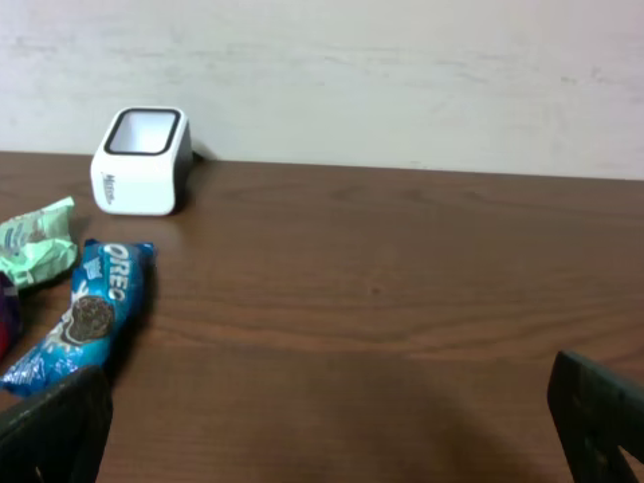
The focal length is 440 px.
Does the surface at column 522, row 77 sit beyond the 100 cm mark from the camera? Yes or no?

No.

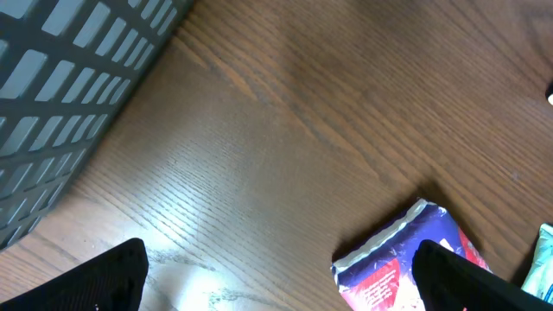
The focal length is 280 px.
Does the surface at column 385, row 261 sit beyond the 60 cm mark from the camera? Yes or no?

No.

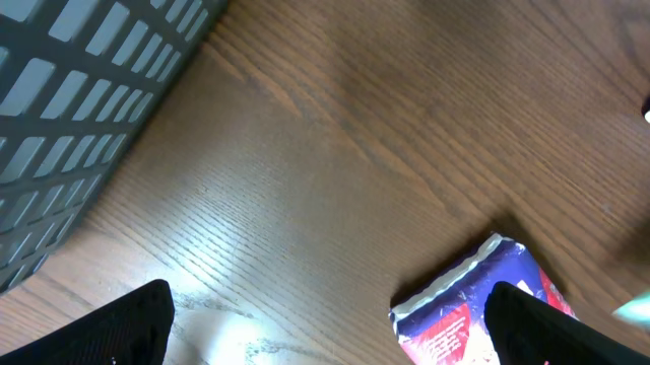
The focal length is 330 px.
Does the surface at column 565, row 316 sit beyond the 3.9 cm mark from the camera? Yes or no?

Yes.

